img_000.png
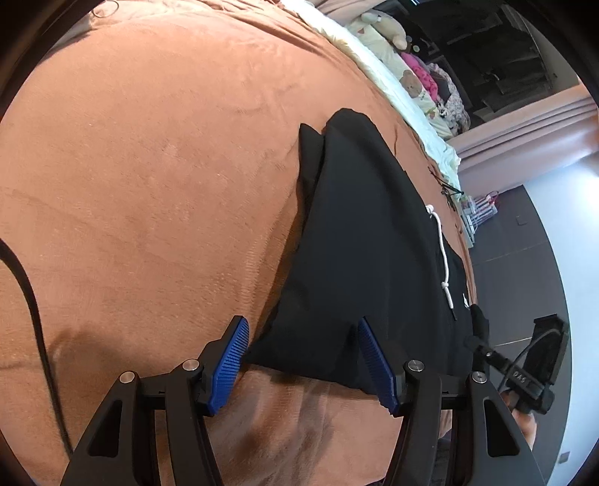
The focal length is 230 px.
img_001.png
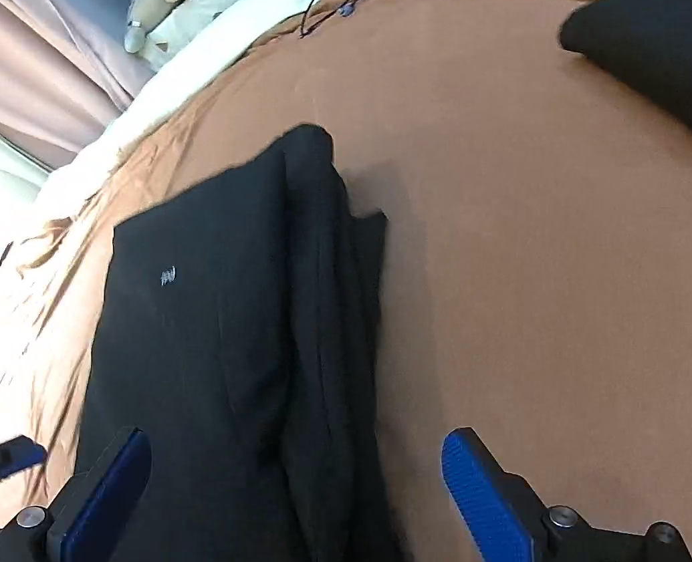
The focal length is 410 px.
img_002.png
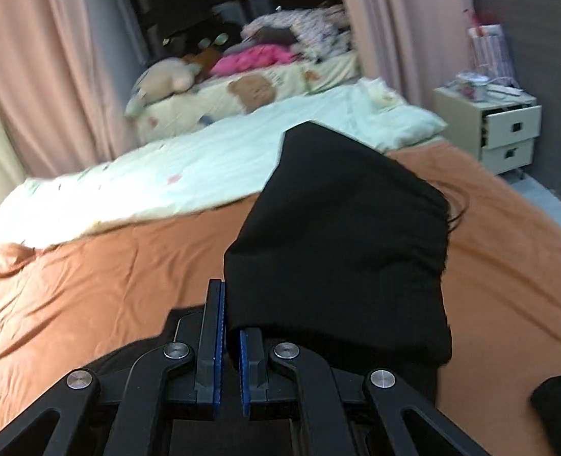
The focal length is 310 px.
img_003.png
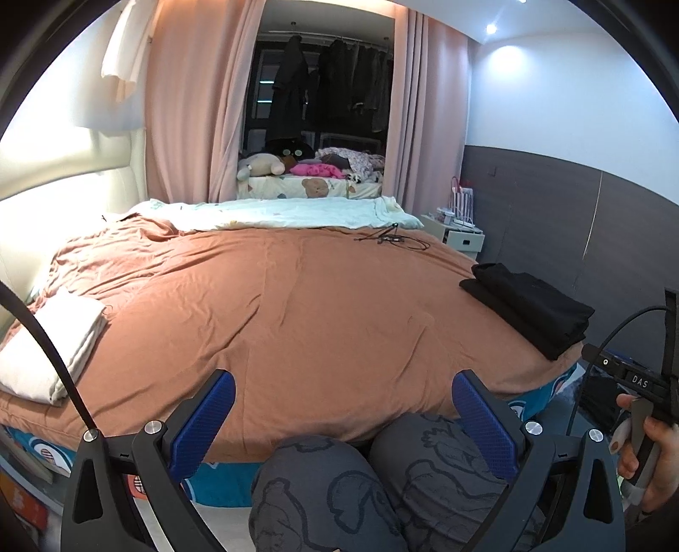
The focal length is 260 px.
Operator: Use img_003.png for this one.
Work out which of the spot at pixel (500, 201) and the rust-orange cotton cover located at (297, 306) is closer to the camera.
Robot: The rust-orange cotton cover located at (297, 306)
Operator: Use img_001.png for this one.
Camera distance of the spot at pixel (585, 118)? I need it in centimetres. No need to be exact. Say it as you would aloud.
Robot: Twenty-one centimetres
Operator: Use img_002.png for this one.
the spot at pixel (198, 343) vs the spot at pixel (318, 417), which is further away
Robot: The spot at pixel (198, 343)
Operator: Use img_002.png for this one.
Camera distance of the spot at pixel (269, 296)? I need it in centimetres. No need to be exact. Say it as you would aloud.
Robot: Eleven centimetres
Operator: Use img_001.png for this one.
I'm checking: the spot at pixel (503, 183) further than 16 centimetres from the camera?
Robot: Yep
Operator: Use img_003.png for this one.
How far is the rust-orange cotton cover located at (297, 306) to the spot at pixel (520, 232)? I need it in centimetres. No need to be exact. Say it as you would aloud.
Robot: One hundred seventy-two centimetres
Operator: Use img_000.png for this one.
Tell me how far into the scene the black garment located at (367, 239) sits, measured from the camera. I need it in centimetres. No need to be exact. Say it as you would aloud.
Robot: Nineteen centimetres
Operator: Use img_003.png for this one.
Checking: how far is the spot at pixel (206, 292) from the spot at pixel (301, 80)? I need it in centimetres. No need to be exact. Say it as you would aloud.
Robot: Two hundred eighteen centimetres
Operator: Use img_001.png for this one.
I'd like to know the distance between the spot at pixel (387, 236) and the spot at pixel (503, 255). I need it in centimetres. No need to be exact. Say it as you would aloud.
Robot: Eight centimetres
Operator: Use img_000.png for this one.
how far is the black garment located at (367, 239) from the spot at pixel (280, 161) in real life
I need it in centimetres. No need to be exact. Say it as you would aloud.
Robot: Ten centimetres
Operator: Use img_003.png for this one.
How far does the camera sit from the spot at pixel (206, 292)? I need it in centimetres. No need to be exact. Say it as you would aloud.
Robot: Sixty-four centimetres
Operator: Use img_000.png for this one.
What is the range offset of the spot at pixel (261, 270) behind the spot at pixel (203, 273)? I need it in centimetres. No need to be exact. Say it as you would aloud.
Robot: Three centimetres
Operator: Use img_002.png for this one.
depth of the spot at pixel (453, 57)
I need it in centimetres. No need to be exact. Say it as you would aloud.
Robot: One hundred twenty-five centimetres
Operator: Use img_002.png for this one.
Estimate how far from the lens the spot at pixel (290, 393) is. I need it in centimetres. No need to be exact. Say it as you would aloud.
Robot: Seven centimetres
